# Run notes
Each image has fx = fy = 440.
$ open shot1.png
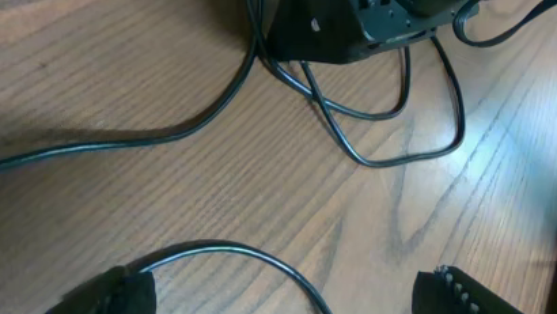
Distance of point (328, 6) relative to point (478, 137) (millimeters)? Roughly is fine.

Just about 240 millimetres.

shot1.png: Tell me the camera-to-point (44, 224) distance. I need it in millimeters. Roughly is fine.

I'd estimate 185 millimetres.

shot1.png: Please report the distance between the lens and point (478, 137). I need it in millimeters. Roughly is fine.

About 375 millimetres.

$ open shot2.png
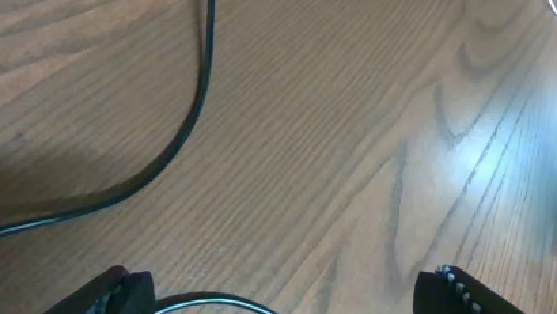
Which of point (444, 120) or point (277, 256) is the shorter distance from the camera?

Point (277, 256) is in front.

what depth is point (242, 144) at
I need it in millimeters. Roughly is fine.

262 millimetres, roughly.

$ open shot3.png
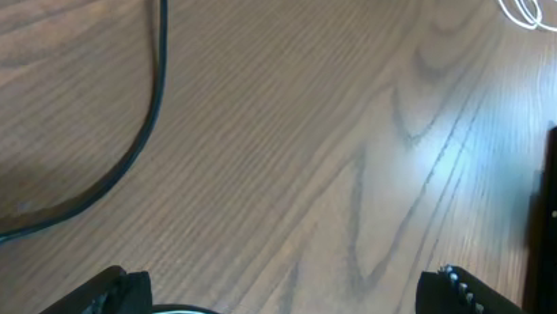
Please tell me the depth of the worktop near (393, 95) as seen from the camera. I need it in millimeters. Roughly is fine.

I'd say 383 millimetres.

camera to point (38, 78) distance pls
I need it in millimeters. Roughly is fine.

229 millimetres or so.

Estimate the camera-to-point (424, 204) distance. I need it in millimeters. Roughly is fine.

I'd say 349 millimetres.

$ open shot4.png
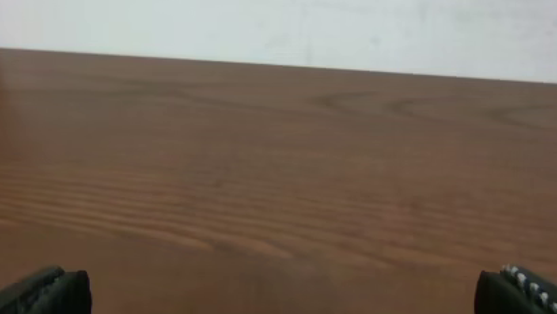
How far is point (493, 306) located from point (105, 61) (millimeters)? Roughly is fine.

Approximately 636 millimetres.

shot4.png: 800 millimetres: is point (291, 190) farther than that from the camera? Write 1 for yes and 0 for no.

0

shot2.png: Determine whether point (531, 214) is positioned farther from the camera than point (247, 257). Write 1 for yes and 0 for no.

1

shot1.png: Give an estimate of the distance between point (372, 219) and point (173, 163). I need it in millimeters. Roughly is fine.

About 133 millimetres apart.

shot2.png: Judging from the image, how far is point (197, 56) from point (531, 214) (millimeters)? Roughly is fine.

I'd say 311 millimetres.

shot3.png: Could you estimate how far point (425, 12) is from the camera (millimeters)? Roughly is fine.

Depth: 474 millimetres.

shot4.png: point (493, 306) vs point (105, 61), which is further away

Point (105, 61).

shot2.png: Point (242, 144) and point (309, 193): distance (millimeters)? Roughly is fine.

The distance is about 51 millimetres.

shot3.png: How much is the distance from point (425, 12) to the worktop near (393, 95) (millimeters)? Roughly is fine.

About 151 millimetres.

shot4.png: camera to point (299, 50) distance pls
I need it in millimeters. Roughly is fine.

603 millimetres or so.

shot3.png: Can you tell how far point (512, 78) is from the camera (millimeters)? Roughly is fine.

Estimated at 526 millimetres.

